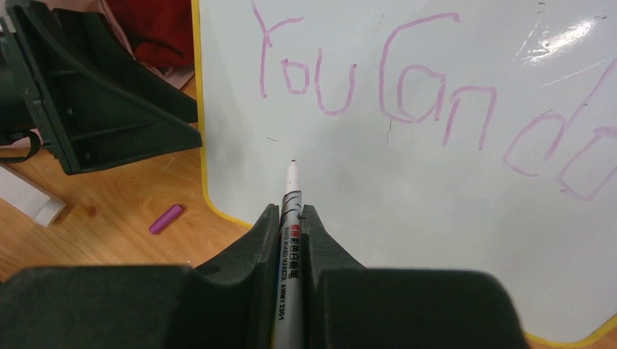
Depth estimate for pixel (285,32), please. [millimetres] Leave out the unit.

206

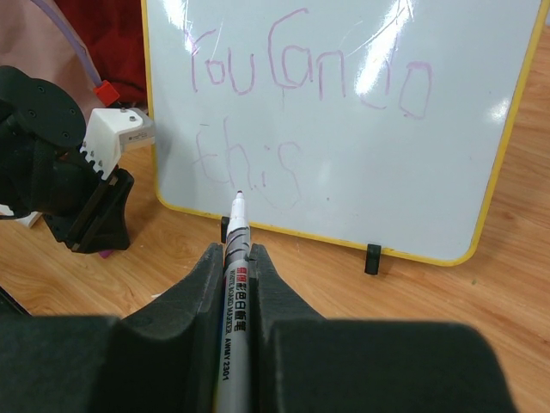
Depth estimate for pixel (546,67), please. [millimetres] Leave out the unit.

501

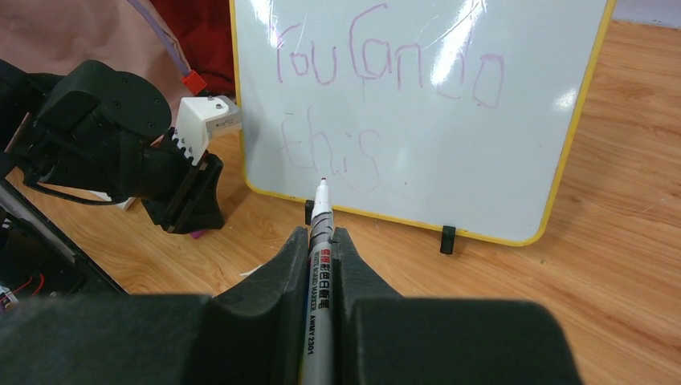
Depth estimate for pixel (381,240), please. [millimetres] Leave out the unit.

406

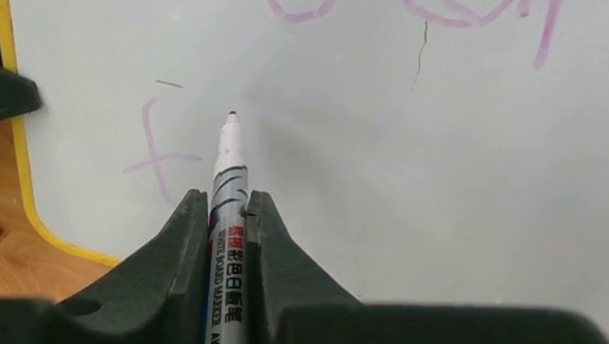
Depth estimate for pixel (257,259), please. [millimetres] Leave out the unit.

99

